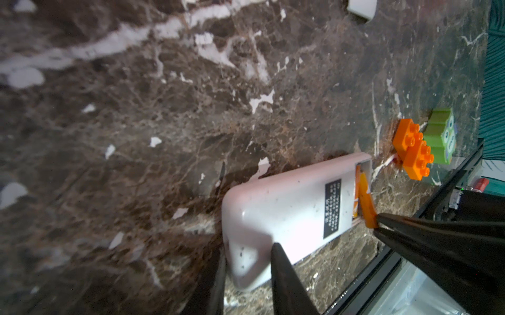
Question: If the photo is cropped starting at the lower edge, would the remote control be removed before the green owl block at (440, 136)?
Answer: Yes.

Question: Starting at the orange brick at (412, 150) in the picture, which horizontal direction leads away from the remote control, left or right?
Answer: Right.

Question: If the orange brick at (412, 150) were moved slightly rightward in the frame, would it get farther from the remote control in the image?
Answer: Yes.

Question: Suppose a haze effect is added that grows stronger toward the bottom of the picture; which of the green owl block at (440, 136) or the remote control looks hazier?
Answer: The remote control.

